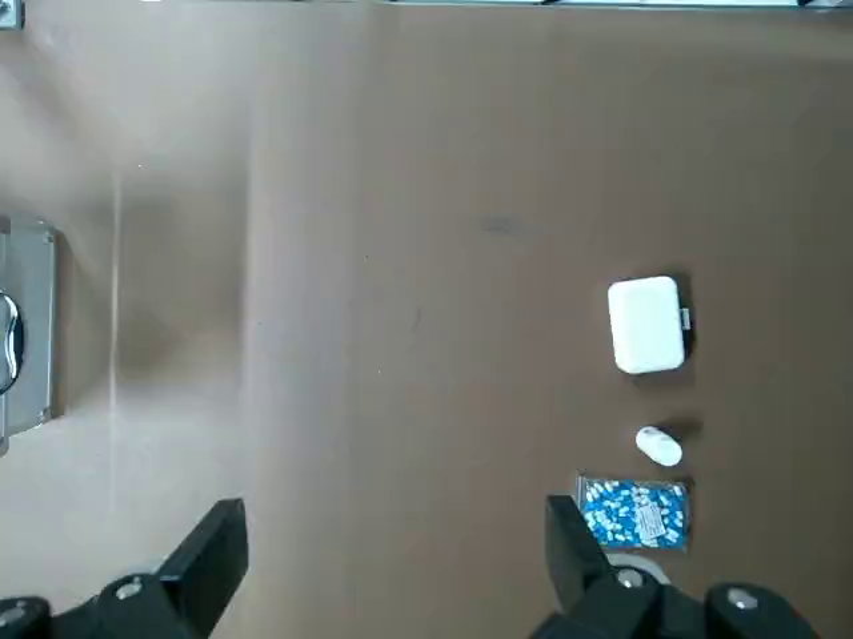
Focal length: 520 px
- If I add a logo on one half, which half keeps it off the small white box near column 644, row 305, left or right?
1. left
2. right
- 1.
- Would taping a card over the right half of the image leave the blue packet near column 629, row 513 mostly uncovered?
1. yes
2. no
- 2.
